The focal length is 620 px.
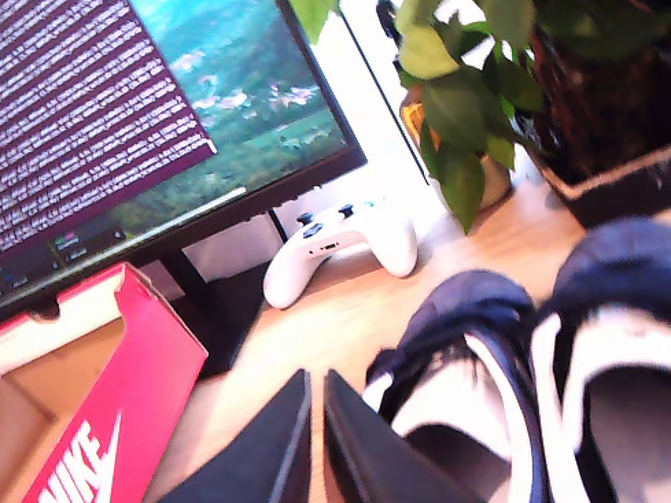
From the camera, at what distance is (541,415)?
228mm

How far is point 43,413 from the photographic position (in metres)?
0.613

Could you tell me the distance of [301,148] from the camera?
1.529 feet

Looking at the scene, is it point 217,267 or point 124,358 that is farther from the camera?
point 217,267

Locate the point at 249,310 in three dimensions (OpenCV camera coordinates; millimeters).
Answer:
(-86, 59, 613)

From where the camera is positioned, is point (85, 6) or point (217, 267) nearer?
point (85, 6)

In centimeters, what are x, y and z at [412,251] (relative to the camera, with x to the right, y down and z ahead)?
(6.4, 0.0, 52.2)

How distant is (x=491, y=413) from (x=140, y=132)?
359 millimetres

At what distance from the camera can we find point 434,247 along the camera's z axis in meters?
0.544

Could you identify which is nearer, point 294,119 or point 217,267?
point 294,119

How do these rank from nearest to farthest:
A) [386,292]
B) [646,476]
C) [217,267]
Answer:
1. [646,476]
2. [386,292]
3. [217,267]

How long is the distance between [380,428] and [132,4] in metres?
0.425

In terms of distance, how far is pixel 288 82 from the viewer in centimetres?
44.6

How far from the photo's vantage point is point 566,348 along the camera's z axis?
9.65 inches

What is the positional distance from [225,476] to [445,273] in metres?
0.427

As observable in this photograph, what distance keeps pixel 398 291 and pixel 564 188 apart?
15.2cm

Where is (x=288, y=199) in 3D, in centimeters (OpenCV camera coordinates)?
(-3.6, -4.1, 48.5)

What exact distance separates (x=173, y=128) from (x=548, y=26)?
273 mm

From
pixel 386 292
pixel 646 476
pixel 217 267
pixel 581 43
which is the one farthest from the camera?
pixel 217 267

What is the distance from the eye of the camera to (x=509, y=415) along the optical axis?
232 mm

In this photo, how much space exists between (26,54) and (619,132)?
1.490ft

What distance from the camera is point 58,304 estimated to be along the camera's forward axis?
22.63 inches

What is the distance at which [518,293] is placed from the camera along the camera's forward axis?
0.337m
